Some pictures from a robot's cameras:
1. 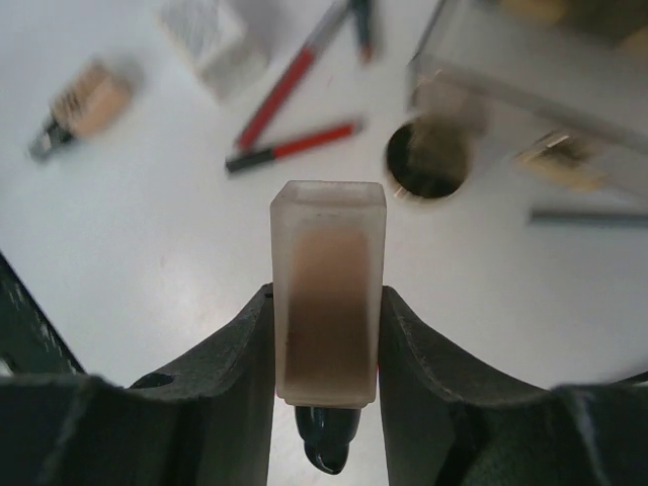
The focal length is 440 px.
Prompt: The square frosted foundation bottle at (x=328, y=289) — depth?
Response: Around 12.2cm.

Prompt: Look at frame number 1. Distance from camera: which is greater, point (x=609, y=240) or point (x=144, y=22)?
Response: Point (x=144, y=22).

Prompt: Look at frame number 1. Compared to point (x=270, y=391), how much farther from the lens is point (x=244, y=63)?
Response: Around 20.1cm.

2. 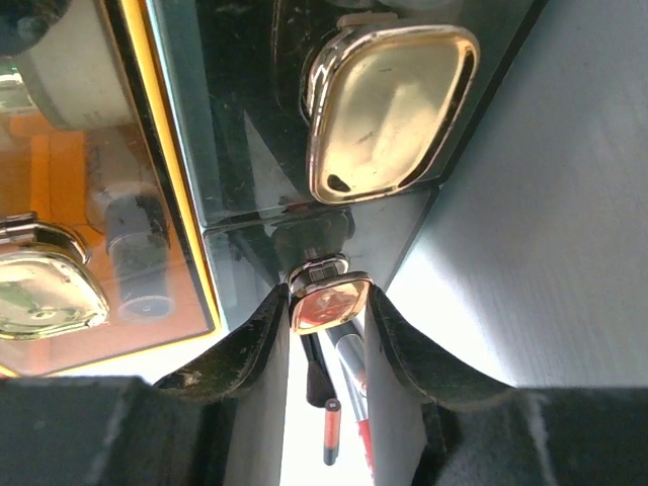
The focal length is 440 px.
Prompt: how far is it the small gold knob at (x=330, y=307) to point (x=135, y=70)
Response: Around 9.2cm.

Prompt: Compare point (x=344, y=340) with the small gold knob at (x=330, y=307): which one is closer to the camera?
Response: The small gold knob at (x=330, y=307).

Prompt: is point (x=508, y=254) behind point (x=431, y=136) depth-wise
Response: Yes.

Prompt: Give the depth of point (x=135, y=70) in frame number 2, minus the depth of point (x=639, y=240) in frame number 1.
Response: -22.0cm.

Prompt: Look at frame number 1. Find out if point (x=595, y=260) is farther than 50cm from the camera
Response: No.

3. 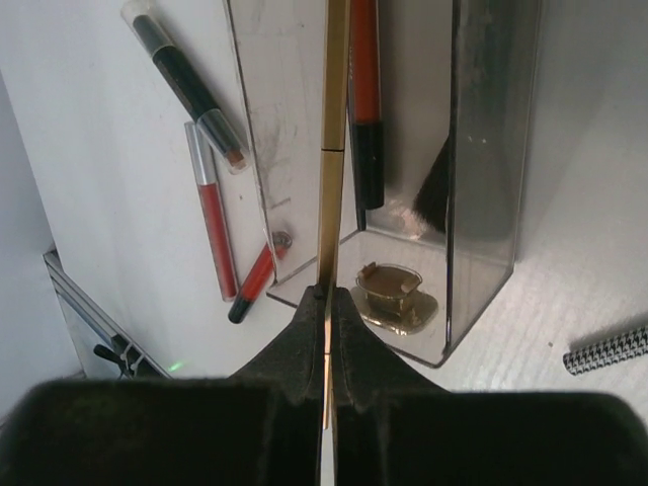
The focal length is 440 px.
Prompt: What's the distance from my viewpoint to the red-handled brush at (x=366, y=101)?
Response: Around 17.8cm.

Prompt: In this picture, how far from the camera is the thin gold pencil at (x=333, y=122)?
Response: Around 11.6cm.

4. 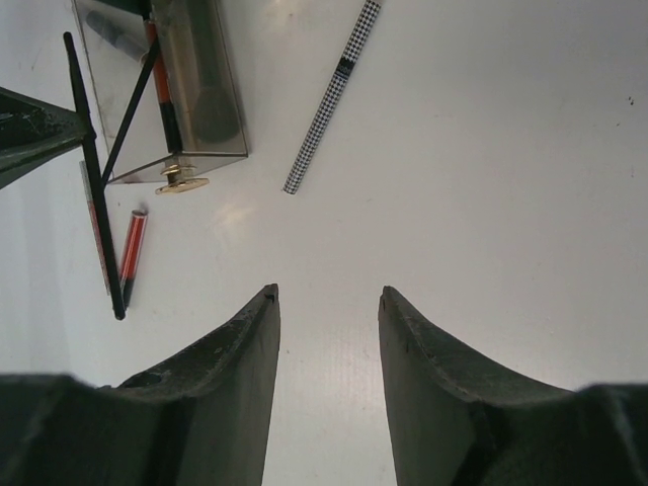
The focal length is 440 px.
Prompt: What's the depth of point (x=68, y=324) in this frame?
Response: Around 49.6cm.

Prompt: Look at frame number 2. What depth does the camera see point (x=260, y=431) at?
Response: Around 7.8cm.

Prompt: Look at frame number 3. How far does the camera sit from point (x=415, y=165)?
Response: Around 18.9cm.

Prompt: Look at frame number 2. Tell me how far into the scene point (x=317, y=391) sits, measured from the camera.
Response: Around 37.0cm.

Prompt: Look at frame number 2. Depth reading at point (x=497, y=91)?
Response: Around 10.4cm.

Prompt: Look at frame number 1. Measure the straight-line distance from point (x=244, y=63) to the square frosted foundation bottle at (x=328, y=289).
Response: Around 24.8cm.

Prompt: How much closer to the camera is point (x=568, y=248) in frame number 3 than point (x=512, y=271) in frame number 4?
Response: 7.6cm.

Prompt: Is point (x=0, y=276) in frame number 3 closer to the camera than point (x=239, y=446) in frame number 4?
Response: No.

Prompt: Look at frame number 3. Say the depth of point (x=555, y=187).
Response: Around 15.5cm.

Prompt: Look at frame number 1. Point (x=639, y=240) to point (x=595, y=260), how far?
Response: Around 3.2cm.

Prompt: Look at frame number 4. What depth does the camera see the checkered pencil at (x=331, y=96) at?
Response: Around 27.7cm.

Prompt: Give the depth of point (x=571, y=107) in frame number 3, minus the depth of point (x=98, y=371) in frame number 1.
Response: -20.9cm.

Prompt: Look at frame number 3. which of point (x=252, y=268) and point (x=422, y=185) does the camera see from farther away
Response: Point (x=252, y=268).

